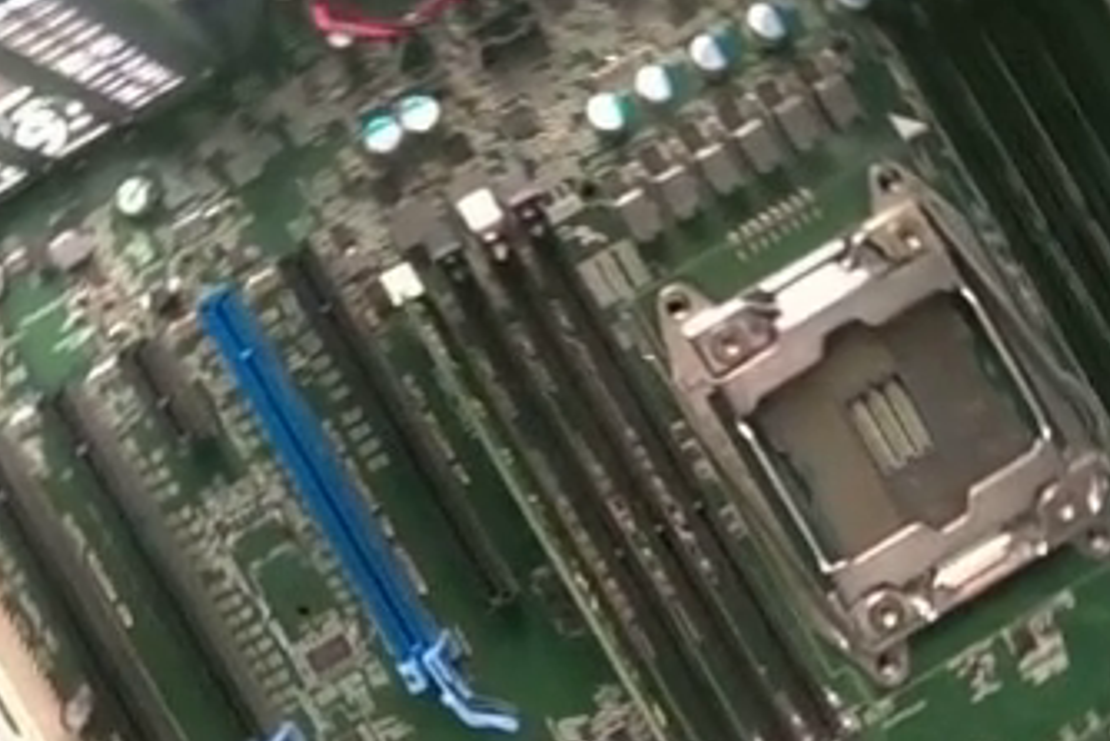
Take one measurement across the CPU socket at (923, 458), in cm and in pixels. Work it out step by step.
Physical size: about 8.5 cm
Opposite edges: (801, 259), (999, 582)
Apparent size = sqrt((999 - 801)^2 + (582 - 259)^2) = 379 px
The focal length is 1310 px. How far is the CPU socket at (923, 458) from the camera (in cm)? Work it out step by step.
Distance from the camera = focal length * physical size / apparent size = 1310 * 8.5 / 379 = 29.4 cm
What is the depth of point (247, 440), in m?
0.29
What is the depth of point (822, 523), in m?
0.29
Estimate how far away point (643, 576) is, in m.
0.29
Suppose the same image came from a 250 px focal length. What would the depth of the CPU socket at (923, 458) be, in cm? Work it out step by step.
Distance from the camera = focal length * physical size / apparent size = 250 * 8.5 / 379 = 5.6 cm
